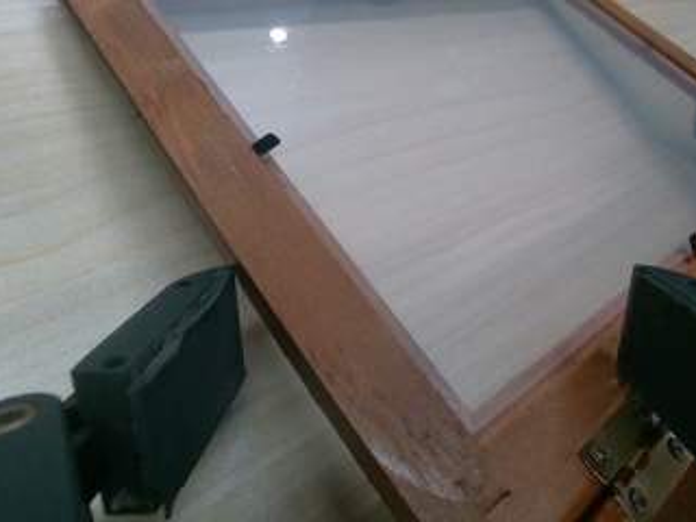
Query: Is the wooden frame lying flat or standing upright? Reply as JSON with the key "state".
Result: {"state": "lying flat"}
Query: Please report the distance between the lens and point column 442, row 64. (in inches) No need to be exact.
Result: Point column 442, row 64 has a depth from the camera of 8 inches.
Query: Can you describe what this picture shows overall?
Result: A reddish-brown wooden frame with a clear panel lies on a pale wood-grain surface. Two dark gripper fingers reach in from the left and right sides. Some metal hardware is fixed to the wood near the lower right.
Query: Check: the brass hinge at column 627, row 462 nearer than 6 inches to camera? Return a boolean.
Result: True
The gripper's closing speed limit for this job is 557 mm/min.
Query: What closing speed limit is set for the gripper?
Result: 557 mm/min
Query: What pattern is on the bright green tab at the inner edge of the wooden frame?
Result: The tab is black, not green, and looks plain.
Query: How far away from the viewer does point column 599, row 144 sit, in inches? No need to be exact.
Result: The estimated depth of point column 599, row 144 from the camera is 9 inches.
